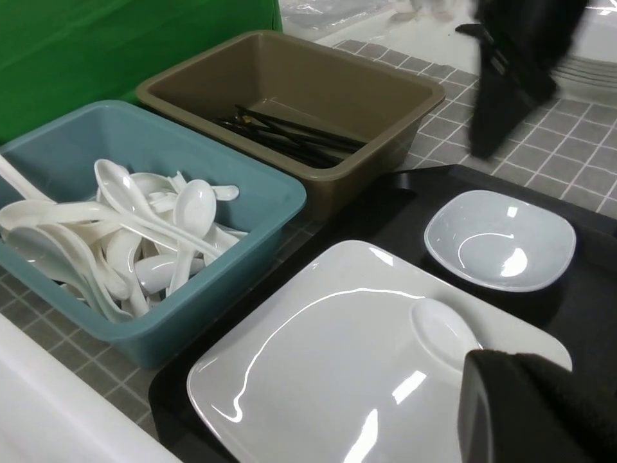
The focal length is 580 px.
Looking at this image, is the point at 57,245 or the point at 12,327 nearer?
the point at 12,327

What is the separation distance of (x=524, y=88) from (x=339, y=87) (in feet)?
1.298

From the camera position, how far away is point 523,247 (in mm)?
571

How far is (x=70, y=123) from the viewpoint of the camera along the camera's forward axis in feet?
2.042

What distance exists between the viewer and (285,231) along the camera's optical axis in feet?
2.028

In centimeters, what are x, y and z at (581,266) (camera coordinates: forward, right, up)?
(56.0, 25.8, -3.3)

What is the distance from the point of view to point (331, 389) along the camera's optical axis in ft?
1.510

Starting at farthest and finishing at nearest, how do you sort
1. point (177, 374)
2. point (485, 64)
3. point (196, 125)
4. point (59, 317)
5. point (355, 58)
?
point (355, 58)
point (196, 125)
point (59, 317)
point (177, 374)
point (485, 64)

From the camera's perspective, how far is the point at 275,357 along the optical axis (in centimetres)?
47.8

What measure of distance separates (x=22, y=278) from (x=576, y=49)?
79.7 cm

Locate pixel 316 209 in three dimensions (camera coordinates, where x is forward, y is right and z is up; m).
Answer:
(0.597, 0.008, 0.022)

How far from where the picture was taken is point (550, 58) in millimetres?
368

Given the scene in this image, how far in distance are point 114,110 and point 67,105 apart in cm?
4.9

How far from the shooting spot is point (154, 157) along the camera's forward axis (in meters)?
0.636

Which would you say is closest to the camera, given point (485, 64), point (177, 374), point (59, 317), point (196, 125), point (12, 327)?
point (12, 327)

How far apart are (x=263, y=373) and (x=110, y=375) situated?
0.430 ft

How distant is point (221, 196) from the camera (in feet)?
1.864

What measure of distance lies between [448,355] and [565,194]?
0.935 feet

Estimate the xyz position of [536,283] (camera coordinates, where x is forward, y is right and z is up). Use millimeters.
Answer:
(511, 197, -46)

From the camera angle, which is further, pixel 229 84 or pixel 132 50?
pixel 229 84

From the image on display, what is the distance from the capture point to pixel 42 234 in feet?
1.701

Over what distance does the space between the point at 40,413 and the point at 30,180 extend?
1.148ft

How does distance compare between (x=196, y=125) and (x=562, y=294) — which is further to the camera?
(x=196, y=125)
